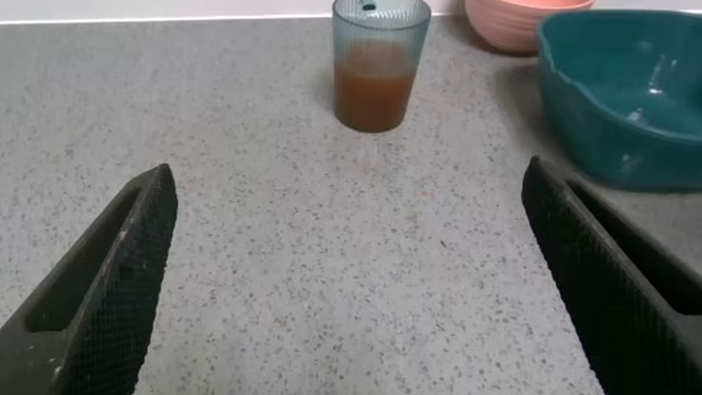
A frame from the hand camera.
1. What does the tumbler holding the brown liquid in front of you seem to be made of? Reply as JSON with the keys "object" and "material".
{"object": "tumbler", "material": "clear glass or plastic"}
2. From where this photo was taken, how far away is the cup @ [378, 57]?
Approximately 39 cm
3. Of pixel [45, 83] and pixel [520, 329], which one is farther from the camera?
Pixel [45, 83]
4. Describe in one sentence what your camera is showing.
Between two dark gripper fingers is a speckled grey countertop with a ribbed tumbler of brown liquid, a pink bowl and a teal basin-like container toward the back.
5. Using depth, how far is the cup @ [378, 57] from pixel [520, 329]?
Approximately 23 cm
